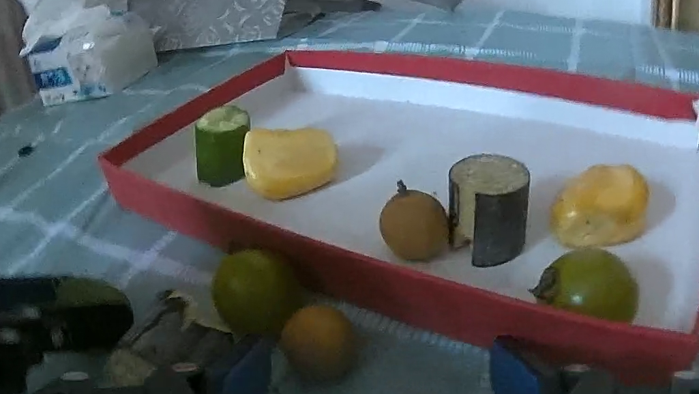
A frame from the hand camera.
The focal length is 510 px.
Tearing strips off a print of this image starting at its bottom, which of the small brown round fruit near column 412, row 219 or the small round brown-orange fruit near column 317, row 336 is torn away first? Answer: the small round brown-orange fruit
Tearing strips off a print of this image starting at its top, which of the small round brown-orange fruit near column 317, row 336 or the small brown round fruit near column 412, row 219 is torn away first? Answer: the small brown round fruit
